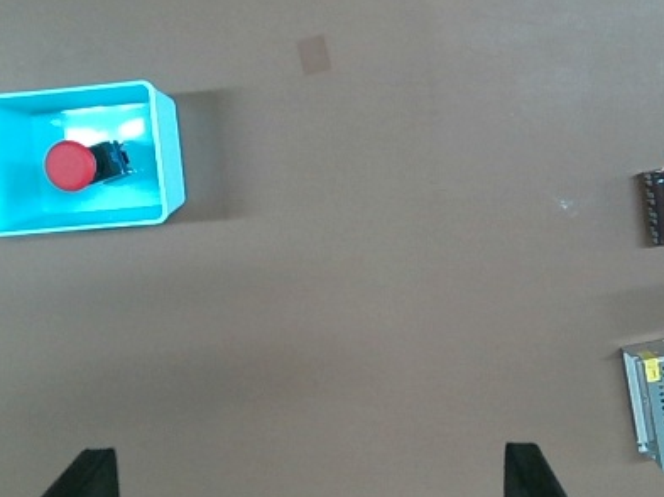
Before I do anything, I need to know how wide the red button is. Report lengths in centimetres. A rough figure will do.
Answer:
~4 centimetres
please estimate depth for the red button
Report lengths in centimetres. A rough figure will do.
Answer:
~49 centimetres
